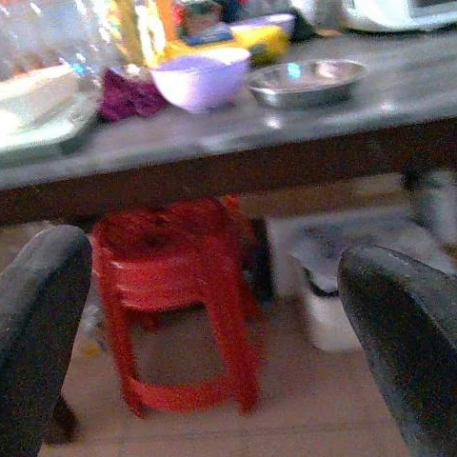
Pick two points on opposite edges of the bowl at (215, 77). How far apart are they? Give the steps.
Real size ≈ 12.2 cm
Endpoints: (159, 90), (247, 71)
Apparent size = √((247 - 159)² + (90 - 71)²) = 90 px
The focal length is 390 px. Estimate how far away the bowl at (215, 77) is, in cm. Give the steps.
Distance from the camera = focal length · real size / apparent size = 390 · 12.2 / 90 = 52.9 cm
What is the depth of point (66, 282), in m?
0.081
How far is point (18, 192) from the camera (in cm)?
51.0
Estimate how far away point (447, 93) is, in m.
0.444
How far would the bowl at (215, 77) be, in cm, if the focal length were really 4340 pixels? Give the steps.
Distance from the camera = focal length · real size / apparent size = 4340 · 12.2 / 90 = 588.3 cm
